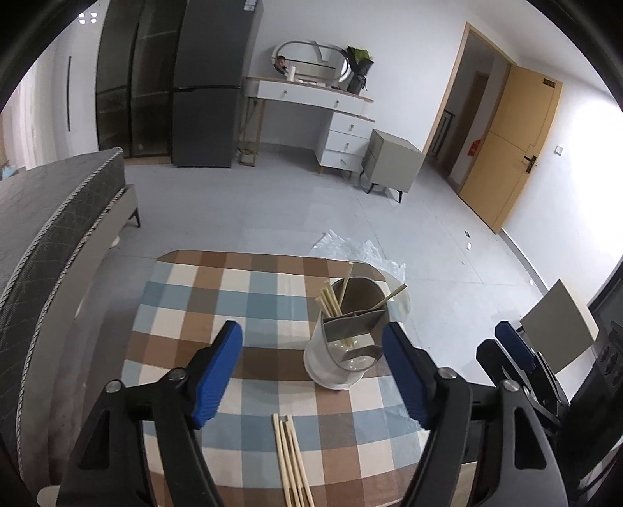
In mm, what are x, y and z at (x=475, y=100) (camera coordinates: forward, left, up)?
(2497, -2674, 2690)

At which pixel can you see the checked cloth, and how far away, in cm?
(218, 311), 44.3 cm

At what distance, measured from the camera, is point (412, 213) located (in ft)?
5.82

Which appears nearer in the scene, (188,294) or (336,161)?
(188,294)

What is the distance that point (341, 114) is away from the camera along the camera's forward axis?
4.876 feet

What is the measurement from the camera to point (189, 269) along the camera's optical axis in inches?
19.53

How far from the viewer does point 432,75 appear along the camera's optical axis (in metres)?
1.53

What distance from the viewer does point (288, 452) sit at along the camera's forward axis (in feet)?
0.94

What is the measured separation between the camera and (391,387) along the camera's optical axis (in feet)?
1.32

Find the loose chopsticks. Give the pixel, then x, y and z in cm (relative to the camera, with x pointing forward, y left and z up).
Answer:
[290,456], at (28.2, 3.1, -29.0)

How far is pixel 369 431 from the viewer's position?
0.33m

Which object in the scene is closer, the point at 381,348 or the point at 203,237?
the point at 381,348

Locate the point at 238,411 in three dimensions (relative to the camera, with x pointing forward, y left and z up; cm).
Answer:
(31.9, 11.5, -23.0)

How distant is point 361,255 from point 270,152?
4.752ft

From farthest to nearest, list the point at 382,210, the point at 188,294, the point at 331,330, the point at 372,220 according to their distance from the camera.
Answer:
the point at 382,210, the point at 372,220, the point at 188,294, the point at 331,330

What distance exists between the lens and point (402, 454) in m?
0.30

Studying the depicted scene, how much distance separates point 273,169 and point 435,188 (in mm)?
1921

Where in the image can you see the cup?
[345,343]

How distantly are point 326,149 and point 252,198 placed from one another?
28.82 inches

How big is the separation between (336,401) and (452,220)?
6.985 ft
